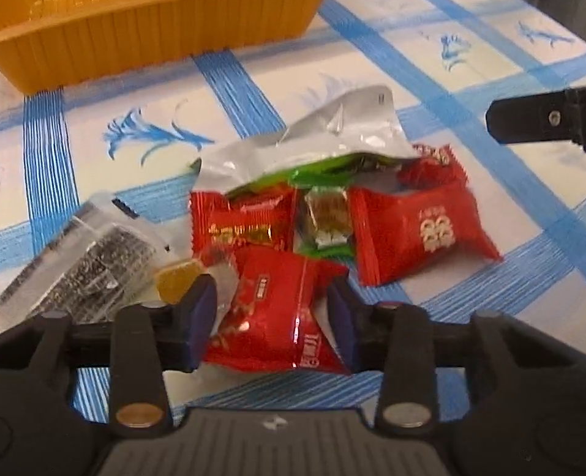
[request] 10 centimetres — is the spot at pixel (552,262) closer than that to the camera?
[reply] No.
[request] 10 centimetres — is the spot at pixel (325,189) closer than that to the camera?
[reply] No.
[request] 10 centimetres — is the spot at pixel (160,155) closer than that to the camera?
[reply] No.
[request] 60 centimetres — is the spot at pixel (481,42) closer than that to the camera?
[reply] Yes.
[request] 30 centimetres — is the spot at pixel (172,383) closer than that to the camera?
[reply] Yes.
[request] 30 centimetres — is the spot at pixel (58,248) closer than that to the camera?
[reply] Yes.
